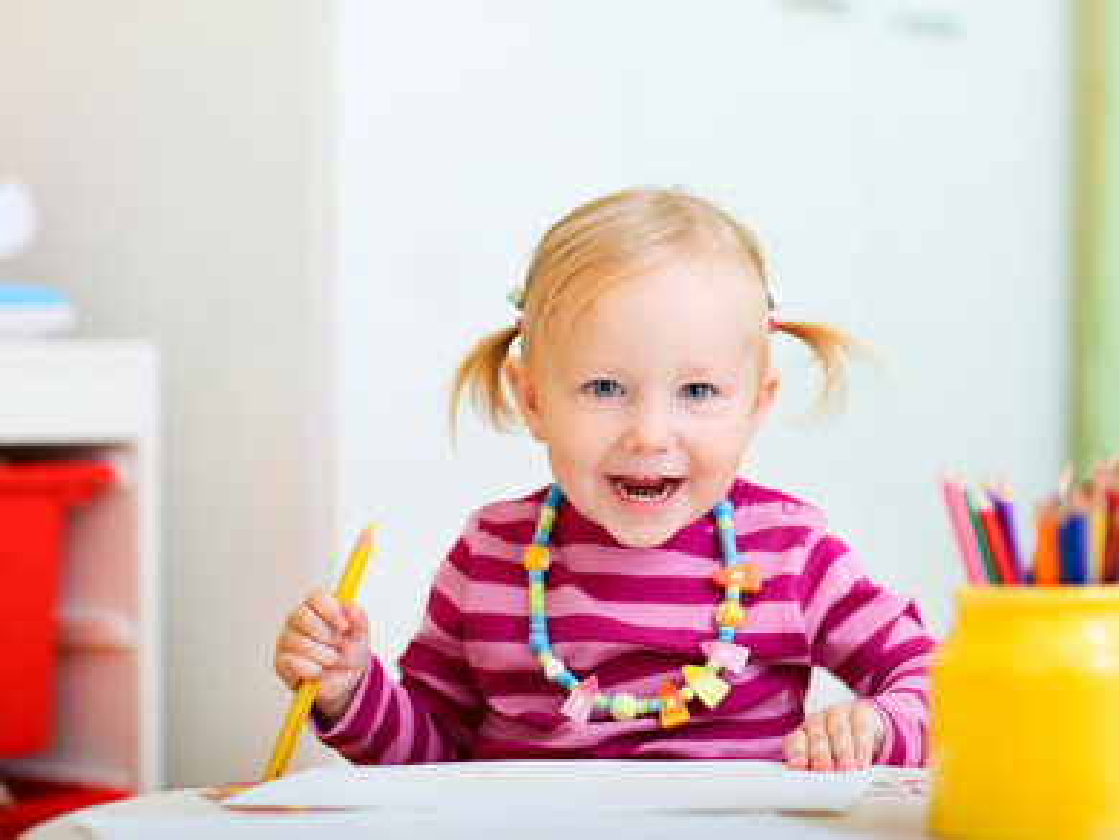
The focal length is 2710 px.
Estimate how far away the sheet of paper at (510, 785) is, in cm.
116.1
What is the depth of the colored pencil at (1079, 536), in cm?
105.7
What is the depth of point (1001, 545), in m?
1.07
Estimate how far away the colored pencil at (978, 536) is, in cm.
108.5
